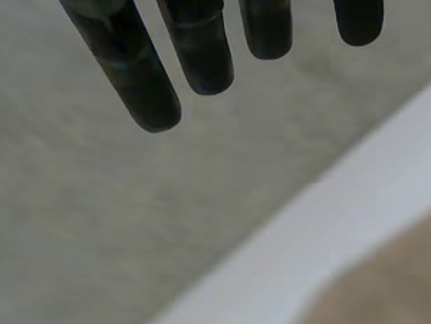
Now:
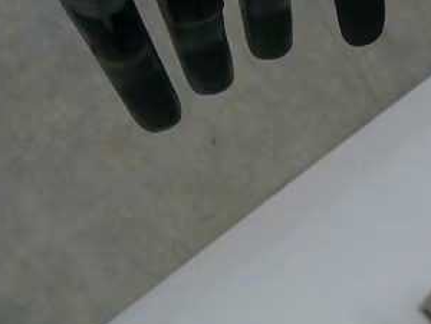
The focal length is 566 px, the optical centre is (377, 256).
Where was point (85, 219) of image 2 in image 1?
[30, 289]
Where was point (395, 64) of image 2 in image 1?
[356, 106]
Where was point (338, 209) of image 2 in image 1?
[306, 265]
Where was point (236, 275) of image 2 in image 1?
out of view
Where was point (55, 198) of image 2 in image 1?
out of view
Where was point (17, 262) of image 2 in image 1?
out of view
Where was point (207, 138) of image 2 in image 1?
[161, 195]
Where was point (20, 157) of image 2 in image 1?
out of view
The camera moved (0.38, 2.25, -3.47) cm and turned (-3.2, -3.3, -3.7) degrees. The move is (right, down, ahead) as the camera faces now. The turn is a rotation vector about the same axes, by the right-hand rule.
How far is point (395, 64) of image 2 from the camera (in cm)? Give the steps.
In image 1: (356, 106)
Lens distortion: small
Without the rotation = (356, 106) rotated by (3.2, 3.3, 3.7) degrees = (399, 72)
Shift in y = 72 - 64 = 8 px, too small to triangulate
Depth by eye ≈ 73.1 cm
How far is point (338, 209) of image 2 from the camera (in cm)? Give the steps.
In image 1: (306, 265)
Lens distortion: small
Without the rotation = (306, 265) rotated by (3.2, 3.3, 3.7) degrees = (339, 230)
Shift in y = 230 - 209 = 21 px
Pixels from centre = 230 - 256 = -26 px
Depth = (focal length * move down - pixels from centre * move ahead) / shift = (566 * 2.25 - (-26) * (-3.47)) / 21 = (1273.5 - 90.22) / 21 = 1183.28 / 21 = 56.3 cm
